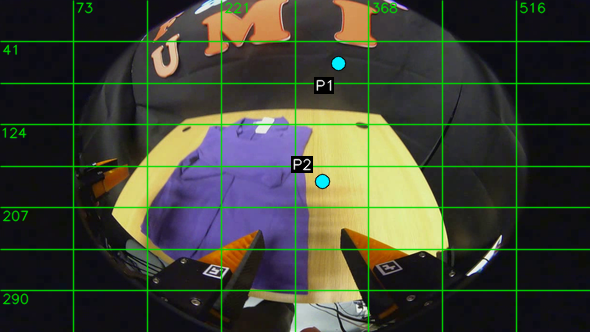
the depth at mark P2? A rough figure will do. 13 inches.
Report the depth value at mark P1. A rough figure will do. 17 inches.
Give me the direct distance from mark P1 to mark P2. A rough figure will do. 19 inches.
